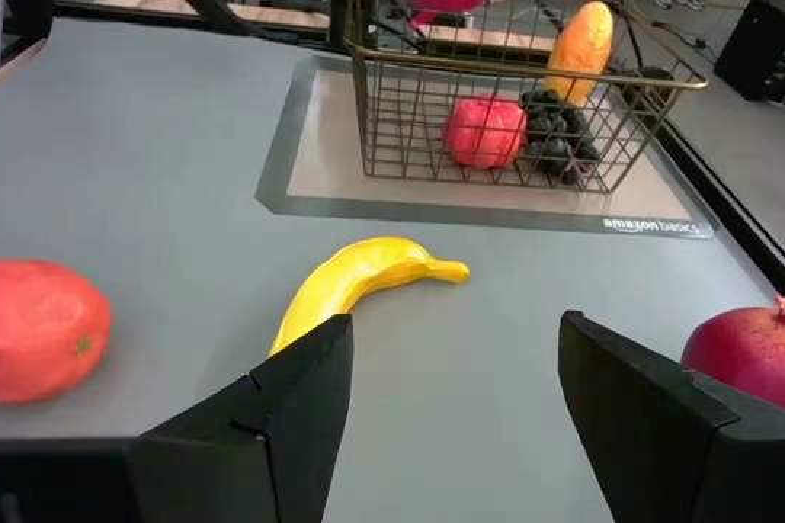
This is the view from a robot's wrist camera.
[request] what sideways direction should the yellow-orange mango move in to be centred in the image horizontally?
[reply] Left.
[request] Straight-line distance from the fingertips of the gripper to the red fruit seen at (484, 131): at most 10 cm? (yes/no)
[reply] No.
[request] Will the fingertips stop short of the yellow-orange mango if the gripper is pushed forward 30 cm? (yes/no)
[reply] Yes.
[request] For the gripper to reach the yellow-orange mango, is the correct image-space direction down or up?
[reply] Up.
